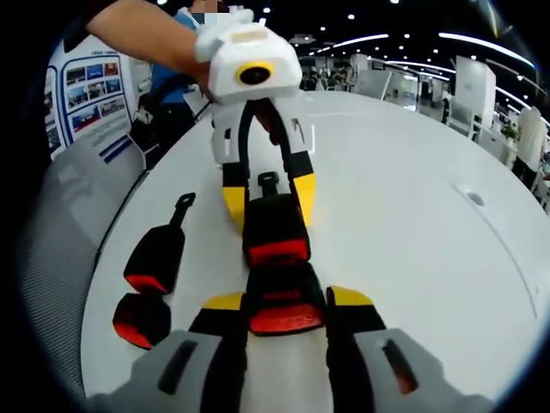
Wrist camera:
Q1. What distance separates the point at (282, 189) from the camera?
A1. It's 228 mm away.

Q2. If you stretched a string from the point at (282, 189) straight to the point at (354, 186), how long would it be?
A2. About 93 mm, straight-line.

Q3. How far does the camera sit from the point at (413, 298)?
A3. Roughly 103 mm.

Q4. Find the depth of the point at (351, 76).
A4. 4246 mm, roughly.

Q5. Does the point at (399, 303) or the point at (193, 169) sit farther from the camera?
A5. The farther one is the point at (193, 169).

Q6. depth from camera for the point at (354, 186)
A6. About 219 mm from the camera.

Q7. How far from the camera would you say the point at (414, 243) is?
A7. Close to 142 mm.

